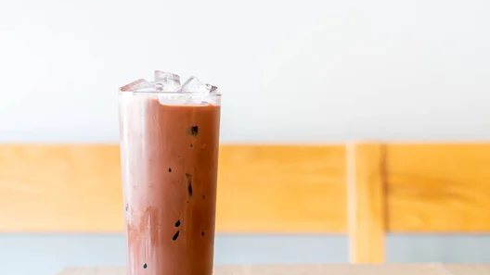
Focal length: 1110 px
### The glass rim at (171, 93) — depth? Round it.
around 0.81 m

### Along the viewing direction, how far away is the iced chocolate drink at (170, 192)? Round it.
around 0.82 m

### What is the depth value of the ice cube at (198, 87)? Round it.
around 0.83 m

### Report the depth value at the surface at (162, 100). Round it.
around 0.81 m

### Does the surface at (200, 118) sit beyond the 1 m mark from the camera?
nope

### Quick one: depth of the surface at (165, 121)? Round it.
around 0.81 m

